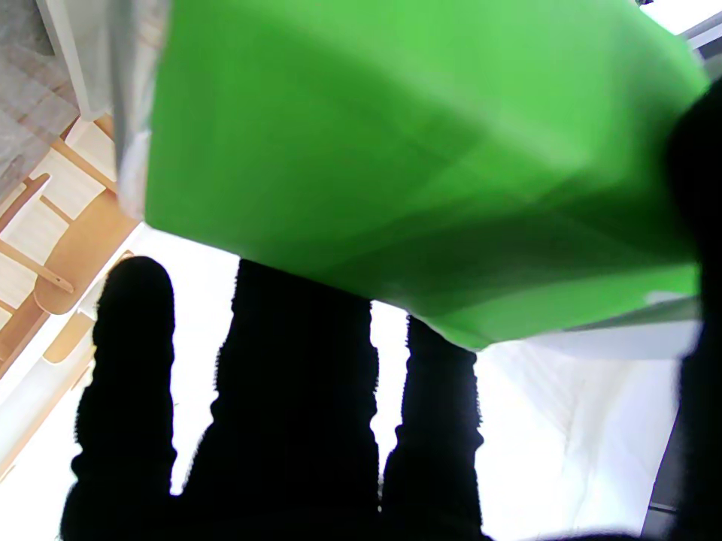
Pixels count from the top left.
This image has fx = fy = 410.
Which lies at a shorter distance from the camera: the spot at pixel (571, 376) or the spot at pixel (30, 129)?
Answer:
the spot at pixel (30, 129)
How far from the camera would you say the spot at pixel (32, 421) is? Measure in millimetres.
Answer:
401mm
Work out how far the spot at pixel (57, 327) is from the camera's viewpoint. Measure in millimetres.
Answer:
413mm
